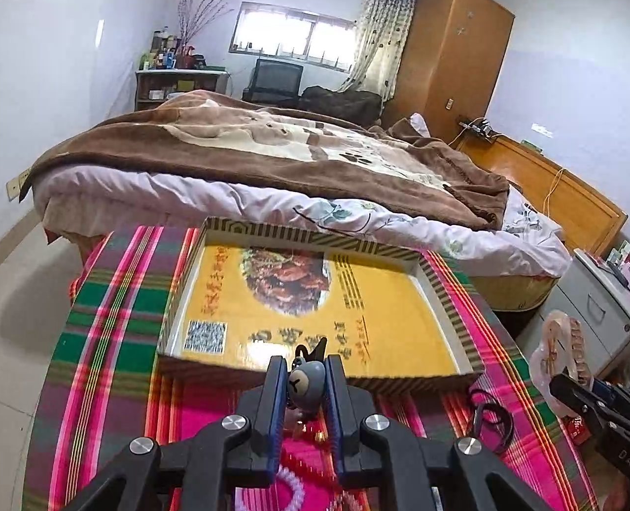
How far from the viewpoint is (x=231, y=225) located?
1.316ft

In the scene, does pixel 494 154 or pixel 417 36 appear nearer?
pixel 494 154

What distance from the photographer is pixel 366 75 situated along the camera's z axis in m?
2.46

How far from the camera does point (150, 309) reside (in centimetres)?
28.1

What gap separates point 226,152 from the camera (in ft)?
2.75

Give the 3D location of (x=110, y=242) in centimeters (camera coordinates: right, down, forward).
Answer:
(-27.9, -2.5, 34.9)

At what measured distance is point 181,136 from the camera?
80.9cm

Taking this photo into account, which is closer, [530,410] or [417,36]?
[530,410]

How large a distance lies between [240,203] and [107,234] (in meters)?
0.34

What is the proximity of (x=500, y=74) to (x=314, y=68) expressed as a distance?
1.63 metres

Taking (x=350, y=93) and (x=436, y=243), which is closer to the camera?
(x=436, y=243)

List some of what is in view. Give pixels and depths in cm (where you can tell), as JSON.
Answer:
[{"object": "purple coil band", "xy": [269, 497]}, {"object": "shallow yellow box", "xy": [409, 335], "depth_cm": 34.3}, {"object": "small bear charm", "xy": [302, 381], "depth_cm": 10.4}]

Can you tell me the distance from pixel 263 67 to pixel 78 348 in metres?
2.75

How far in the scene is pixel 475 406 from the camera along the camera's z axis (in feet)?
0.88

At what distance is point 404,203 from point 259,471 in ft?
3.07

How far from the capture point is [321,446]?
20.9cm

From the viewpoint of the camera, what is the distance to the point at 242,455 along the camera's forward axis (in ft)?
0.20

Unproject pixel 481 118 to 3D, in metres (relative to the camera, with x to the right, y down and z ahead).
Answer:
(1.246, -1.056, 1.865)
